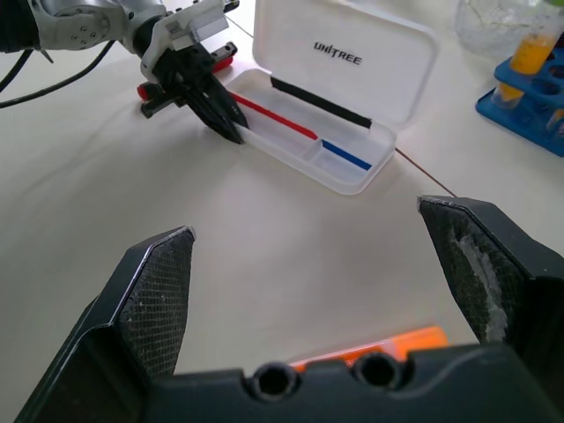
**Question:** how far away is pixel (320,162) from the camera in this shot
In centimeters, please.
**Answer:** Roughly 34.2 centimeters from the viewpoint.

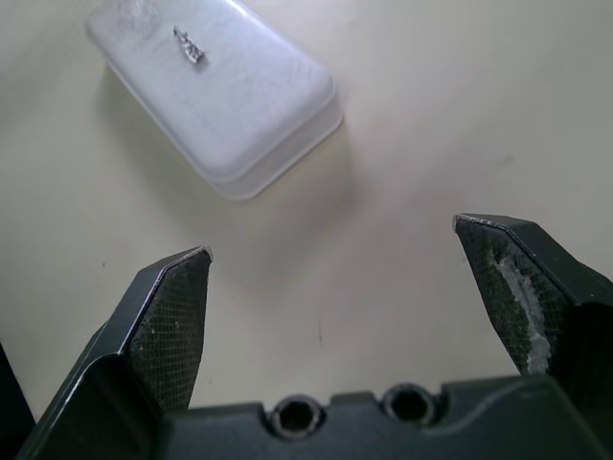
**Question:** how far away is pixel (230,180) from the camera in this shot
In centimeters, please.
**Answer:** Roughly 18.9 centimeters from the viewpoint.

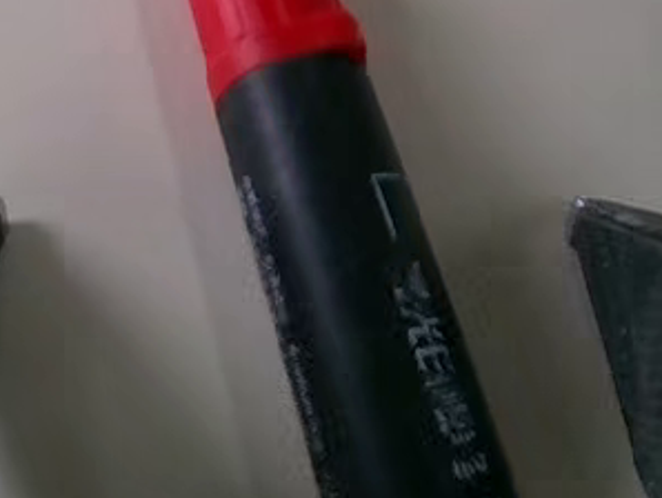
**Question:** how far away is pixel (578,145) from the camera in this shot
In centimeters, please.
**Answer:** Roughly 11.3 centimeters from the viewpoint.

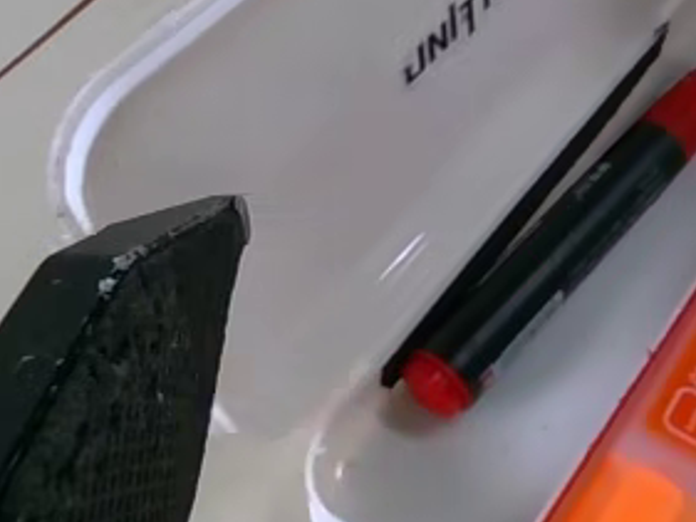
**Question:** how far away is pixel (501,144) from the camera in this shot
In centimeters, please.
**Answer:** Roughly 24.3 centimeters from the viewpoint.

